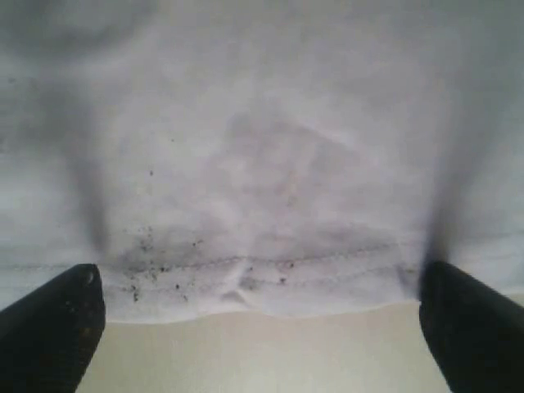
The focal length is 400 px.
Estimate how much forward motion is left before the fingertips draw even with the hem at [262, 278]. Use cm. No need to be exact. 1 cm
